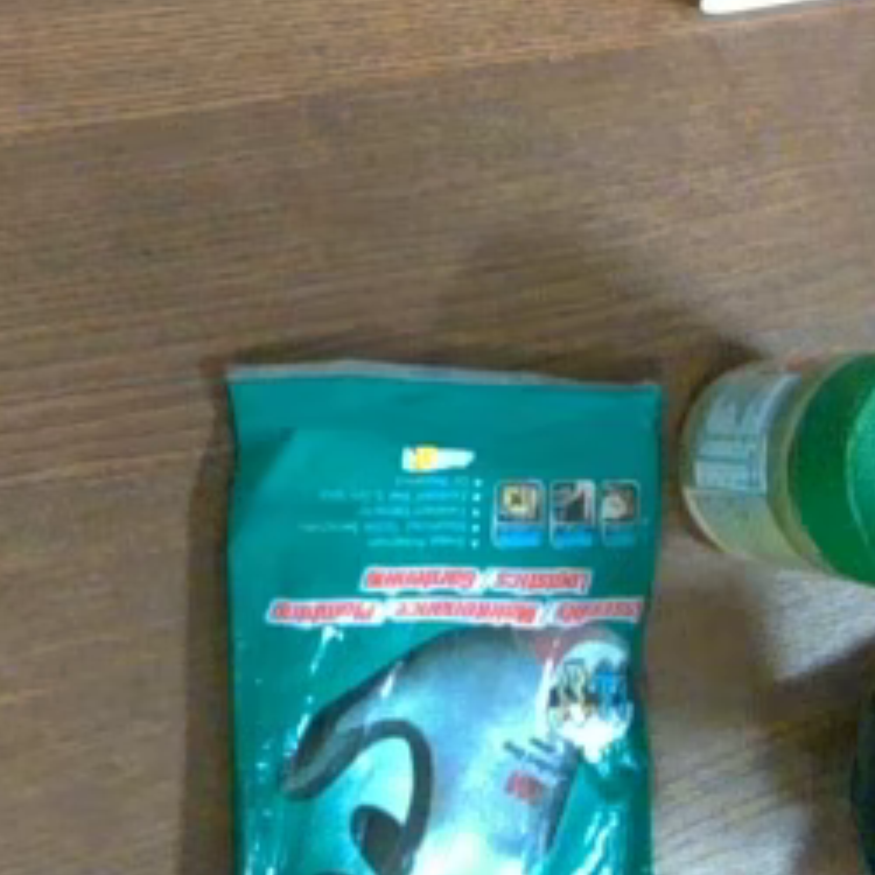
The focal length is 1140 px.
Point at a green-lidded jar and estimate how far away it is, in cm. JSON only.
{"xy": [862, 460], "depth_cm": 30.0}
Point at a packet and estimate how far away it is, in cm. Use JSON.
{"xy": [449, 488], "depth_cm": 34.0}
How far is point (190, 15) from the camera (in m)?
0.351
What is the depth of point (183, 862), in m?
0.333
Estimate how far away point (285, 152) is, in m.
0.355
